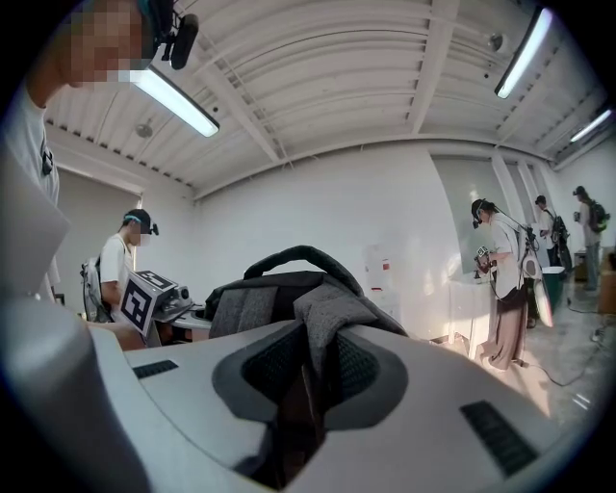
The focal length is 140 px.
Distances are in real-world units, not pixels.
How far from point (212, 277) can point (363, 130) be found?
308.3cm

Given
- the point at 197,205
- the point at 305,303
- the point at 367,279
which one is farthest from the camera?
the point at 197,205

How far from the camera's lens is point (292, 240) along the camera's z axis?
1.798 metres

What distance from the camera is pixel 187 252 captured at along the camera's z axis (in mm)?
2052

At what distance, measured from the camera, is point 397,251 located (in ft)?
4.898

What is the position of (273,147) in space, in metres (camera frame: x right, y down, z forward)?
(-0.481, -1.278, 1.624)

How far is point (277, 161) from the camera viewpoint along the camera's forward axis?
1.787 m

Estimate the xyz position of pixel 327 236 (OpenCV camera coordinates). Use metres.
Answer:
(0.194, -0.128, 1.699)

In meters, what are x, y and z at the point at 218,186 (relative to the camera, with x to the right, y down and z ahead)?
(-1.511, -0.997, 2.044)

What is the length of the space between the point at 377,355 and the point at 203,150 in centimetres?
245.6

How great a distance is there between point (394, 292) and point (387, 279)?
138mm

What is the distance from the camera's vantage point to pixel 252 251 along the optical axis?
191.1 centimetres

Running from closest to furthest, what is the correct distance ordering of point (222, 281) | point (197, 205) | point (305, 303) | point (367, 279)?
point (305, 303) < point (367, 279) < point (222, 281) < point (197, 205)

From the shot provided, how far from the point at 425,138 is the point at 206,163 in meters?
3.139

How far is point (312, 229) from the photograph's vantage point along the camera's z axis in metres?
1.751

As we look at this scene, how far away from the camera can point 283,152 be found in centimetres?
165.8

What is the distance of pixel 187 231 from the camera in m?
2.066

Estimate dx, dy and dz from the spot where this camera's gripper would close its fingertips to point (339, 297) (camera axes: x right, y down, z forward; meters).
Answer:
(0.030, -0.011, 0.010)

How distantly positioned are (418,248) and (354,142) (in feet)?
4.982

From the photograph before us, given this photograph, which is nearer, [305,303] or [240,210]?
[305,303]

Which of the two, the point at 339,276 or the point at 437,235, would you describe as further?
the point at 437,235

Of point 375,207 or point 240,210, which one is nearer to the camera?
point 375,207

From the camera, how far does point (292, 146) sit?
68.90 inches

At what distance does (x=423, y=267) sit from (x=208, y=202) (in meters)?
3.396

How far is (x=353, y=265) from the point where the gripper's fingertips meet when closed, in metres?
1.571

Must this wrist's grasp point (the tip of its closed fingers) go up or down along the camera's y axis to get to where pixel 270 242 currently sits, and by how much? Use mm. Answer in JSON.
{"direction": "up", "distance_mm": 119}

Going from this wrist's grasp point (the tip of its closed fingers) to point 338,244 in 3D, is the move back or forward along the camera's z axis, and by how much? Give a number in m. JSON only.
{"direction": "forward", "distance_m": 1.553}
